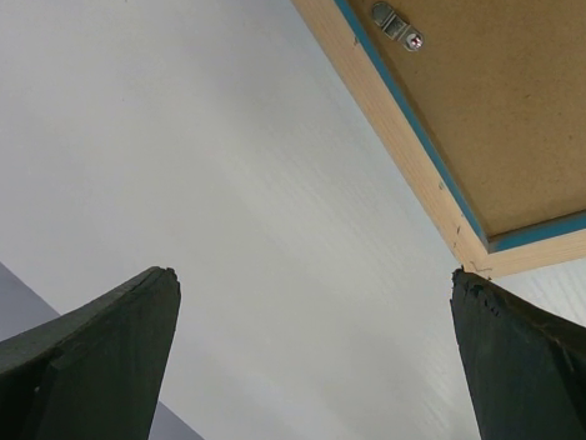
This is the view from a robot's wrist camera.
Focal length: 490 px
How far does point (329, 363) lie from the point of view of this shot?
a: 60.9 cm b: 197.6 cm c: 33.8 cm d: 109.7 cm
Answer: c
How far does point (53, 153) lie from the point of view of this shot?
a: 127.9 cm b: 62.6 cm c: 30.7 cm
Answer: c
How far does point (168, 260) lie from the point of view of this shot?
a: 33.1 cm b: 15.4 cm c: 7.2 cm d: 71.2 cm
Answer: a
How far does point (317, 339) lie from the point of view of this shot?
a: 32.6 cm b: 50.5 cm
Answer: a
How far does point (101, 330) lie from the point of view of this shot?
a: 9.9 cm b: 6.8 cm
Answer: a
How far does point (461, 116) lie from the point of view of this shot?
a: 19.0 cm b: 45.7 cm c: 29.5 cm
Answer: a
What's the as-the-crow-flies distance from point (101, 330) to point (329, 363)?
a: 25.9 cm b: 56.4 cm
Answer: a
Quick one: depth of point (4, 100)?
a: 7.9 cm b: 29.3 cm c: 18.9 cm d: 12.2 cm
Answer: b
